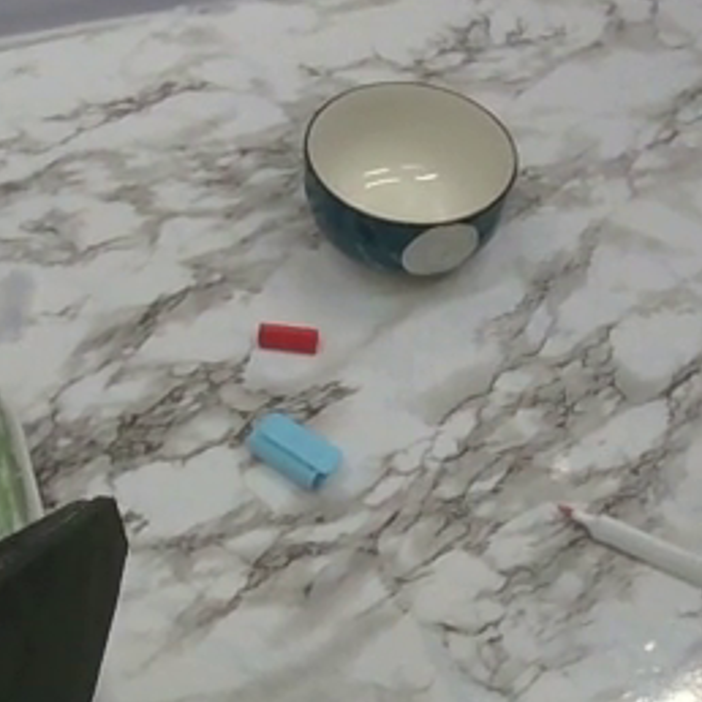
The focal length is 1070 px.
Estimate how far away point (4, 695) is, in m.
0.112
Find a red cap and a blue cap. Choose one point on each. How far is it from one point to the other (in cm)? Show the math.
Red cap: at (284, 338), depth ~ 54.6 cm
Blue cap: at (284, 447), depth ~ 49.6 cm
Gap in the image plane ~ 5.4 cm
Depth gap = 54.6 - 49.6 = 5.0 cm
Total distance = sqrt(gap in the image plane**2 + depth gap**2) = sqrt(5.4**2 + 5.0**2) = 7.4 cm
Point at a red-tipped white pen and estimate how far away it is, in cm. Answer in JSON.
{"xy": [695, 570], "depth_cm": 49.9}
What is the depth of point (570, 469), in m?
0.530
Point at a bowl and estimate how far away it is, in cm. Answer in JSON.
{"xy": [412, 164], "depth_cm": 60.4}
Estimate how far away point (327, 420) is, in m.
0.526
